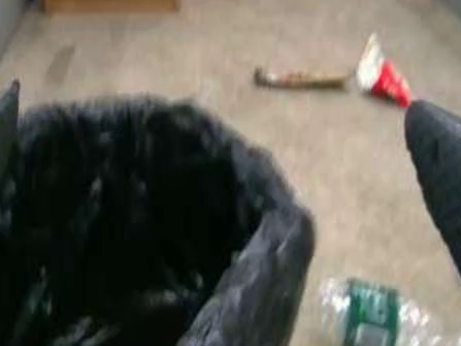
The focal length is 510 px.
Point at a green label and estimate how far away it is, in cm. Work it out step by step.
Position in the image: (374, 305)
Edges: (347, 318), (397, 322)
Span in the image = sqrt((397 - 347)^2 + (322 - 318)^2) = 50 px
Physical span ≈ 5.4 cm
Depth = focal length * physical span / span in the image = 510 * 5.4 / 50 = 55.1 cm
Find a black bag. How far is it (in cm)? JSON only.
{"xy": [92, 279], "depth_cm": 44.8}
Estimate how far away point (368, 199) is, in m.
0.827
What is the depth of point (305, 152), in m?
0.932
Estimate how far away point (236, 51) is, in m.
1.275
